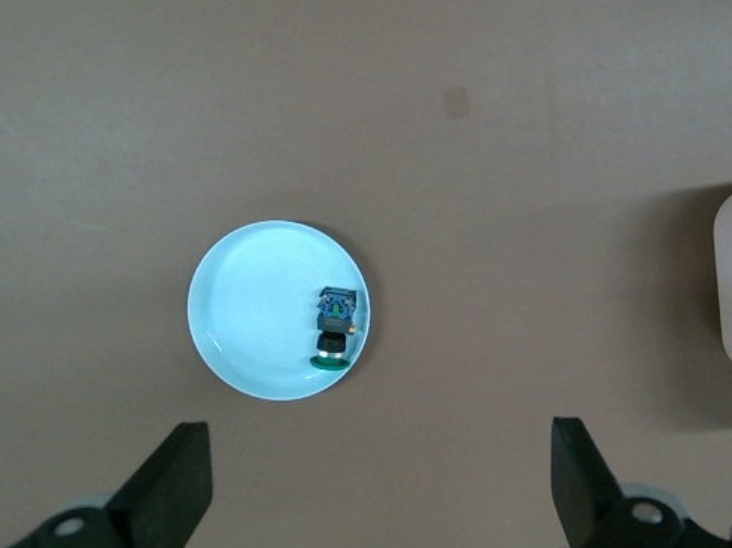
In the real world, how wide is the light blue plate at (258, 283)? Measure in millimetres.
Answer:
Roughly 183 mm.
